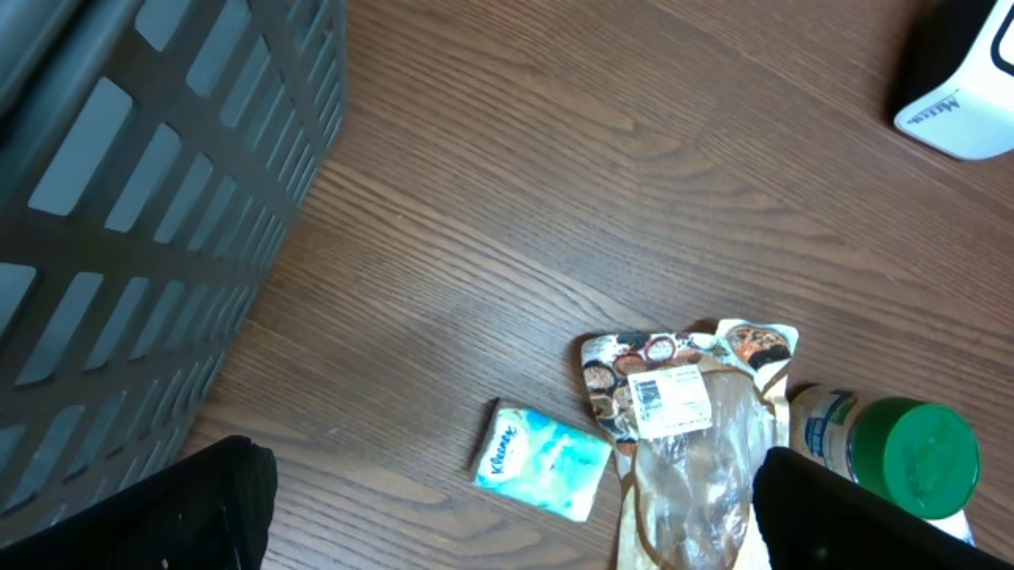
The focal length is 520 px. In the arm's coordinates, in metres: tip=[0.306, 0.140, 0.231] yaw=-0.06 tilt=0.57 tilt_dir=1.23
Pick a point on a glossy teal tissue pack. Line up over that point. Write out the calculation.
Glossy teal tissue pack: at (541, 459)
Where the gripper would land: (439, 369)
Offset right in the picture ≈ 0.060 m
Offset up in the picture ≈ -0.052 m
Picture right, in the arm's axes = (cos(yaw), sin(yaw)) = (cos(-0.06), sin(-0.06)) = (0.998, -0.060)
Picture up, in the arm's axes = (-sin(yaw), cos(yaw)) = (0.060, 0.998)
Move = offset right × picture right + offset up × picture up = 0.060 × (0.998, -0.060) + (-0.052) × (0.060, 0.998) = (0.057, -0.055) m
Target = tip + move = (0.306, 0.140) + (0.057, -0.055) = (0.363, 0.085) m
Distance to move = √(0.057² + (-0.055)²) = 0.079 m
Lined up to begin with (within 0.02 m)? 0.079 ≥ 0.02, so no
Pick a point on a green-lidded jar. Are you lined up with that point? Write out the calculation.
Green-lidded jar: at (895, 442)
Where the gripper would land: (439, 369)
Offset right in the picture ≈ 0.253 m
Offset up in the picture ≈ -0.035 m
Picture right, in the arm's axes = (cos(yaw), sin(yaw)) = (cos(-0.06), sin(-0.06)) = (0.998, -0.060)
Picture up, in the arm's axes = (-sin(yaw), cos(yaw)) = (0.060, 0.998)
Move = offset right × picture right + offset up × picture up = 0.253 × (0.998, -0.060) + (-0.035) × (0.060, 0.998) = (0.250, -0.050) m
Target = tip + move = (0.306, 0.140) + (0.250, -0.050) = (0.556, 0.090) m
Distance to move = √(0.250² + (-0.050)²) = 0.255 m
Lined up (within 0.02 m)? 0.255 ≥ 0.02, so no
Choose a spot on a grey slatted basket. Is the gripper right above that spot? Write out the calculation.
Grey slatted basket: at (175, 95)
Where the gripper would land: (439, 369)
Offset right in the picture ≈ -0.073 m
Offset up in the picture ≈ 0.078 m
Picture right, in the arm's axes = (cos(yaw), sin(yaw)) = (cos(-0.06), sin(-0.06)) = (0.998, -0.060)
Picture up, in the arm's axes = (-sin(yaw), cos(yaw)) = (0.060, 0.998)
Move = offset right × picture right + offset up × picture up = -0.073 × (0.998, -0.060) + 0.078 × (0.060, 0.998) = (-0.068, 0.082) m
Target = tip + move = (0.306, 0.140) + (-0.068, 0.082) = (0.238, 0.222) m
Distance to move = √((-0.068)² + 0.082²) = 0.107 m
Lined up (within 0.02 m)? 0.107 ≥ 0.02, so no
